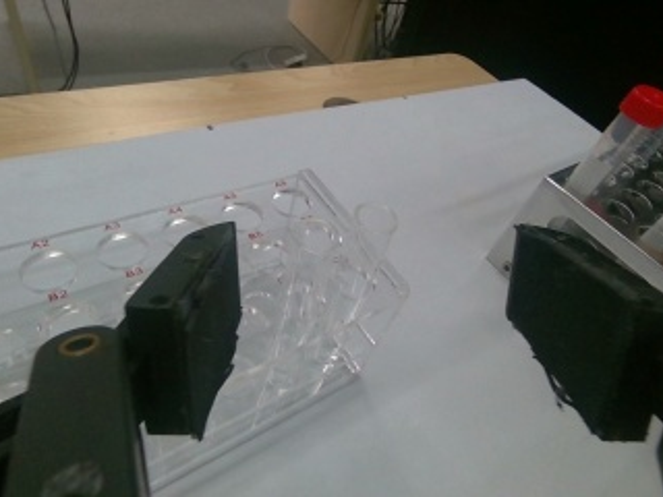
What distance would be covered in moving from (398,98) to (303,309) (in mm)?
328

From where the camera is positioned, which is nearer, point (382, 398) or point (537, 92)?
point (382, 398)

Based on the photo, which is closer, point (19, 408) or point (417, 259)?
point (19, 408)

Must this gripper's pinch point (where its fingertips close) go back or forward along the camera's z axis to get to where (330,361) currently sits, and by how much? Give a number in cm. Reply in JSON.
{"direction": "forward", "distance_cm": 10.0}

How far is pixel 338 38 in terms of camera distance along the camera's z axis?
188.6 cm

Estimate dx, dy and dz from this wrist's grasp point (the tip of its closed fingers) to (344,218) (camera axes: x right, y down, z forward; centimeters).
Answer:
(-0.3, -1.5, 8.6)

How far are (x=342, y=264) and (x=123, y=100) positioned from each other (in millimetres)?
290

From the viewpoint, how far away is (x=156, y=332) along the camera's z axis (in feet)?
0.226

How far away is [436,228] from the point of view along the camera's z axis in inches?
12.57

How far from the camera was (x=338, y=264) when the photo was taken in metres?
0.181

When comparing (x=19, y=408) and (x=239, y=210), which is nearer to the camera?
(x=19, y=408)

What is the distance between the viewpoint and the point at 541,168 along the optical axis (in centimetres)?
40.7

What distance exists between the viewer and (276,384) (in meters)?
0.199

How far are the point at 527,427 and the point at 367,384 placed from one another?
8.6 centimetres

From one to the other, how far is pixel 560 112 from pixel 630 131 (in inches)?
12.22

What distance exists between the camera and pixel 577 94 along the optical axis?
1.040 m

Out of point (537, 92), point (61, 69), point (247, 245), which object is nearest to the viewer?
point (247, 245)

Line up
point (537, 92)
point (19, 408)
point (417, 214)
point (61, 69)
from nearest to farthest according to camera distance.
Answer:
point (19, 408)
point (417, 214)
point (537, 92)
point (61, 69)

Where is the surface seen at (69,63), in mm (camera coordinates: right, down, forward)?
(-898, -636, 1527)

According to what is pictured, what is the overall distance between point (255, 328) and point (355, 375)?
0.091m

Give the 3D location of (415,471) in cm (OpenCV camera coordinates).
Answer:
(3.8, 10.1, 20.4)

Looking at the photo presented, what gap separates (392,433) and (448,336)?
0.070 meters

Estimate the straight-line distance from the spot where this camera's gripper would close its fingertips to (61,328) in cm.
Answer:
10.0

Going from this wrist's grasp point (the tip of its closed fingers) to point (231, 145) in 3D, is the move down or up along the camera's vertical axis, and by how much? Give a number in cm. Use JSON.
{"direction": "up", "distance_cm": 7.7}

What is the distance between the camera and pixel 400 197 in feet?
1.096

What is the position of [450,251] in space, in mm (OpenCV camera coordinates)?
(81, 2, 307)

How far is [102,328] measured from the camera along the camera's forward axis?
72 mm
